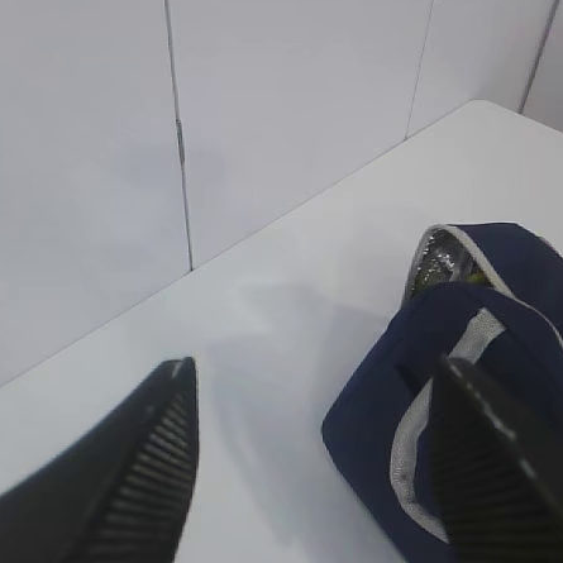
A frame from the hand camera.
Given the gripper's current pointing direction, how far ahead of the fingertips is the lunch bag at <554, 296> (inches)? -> 10.9in
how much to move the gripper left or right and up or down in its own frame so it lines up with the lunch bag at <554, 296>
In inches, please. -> 6.5in to the right, 4.5in down
